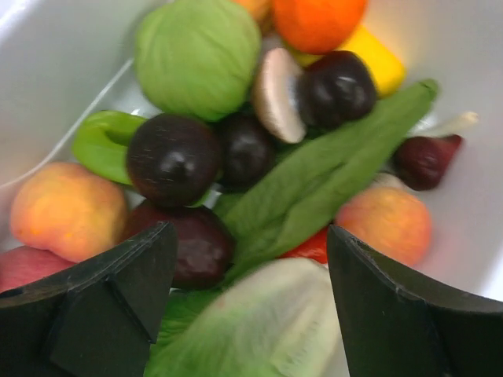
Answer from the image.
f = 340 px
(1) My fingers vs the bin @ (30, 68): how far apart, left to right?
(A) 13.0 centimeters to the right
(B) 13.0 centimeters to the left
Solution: B
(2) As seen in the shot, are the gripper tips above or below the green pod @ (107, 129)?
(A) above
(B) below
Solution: B
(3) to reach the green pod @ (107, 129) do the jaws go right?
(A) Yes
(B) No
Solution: B
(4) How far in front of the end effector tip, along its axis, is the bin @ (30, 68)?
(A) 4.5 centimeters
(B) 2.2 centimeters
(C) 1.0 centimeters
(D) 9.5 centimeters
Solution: D
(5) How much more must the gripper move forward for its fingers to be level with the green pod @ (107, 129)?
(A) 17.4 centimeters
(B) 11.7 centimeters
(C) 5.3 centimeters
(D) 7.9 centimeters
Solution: B
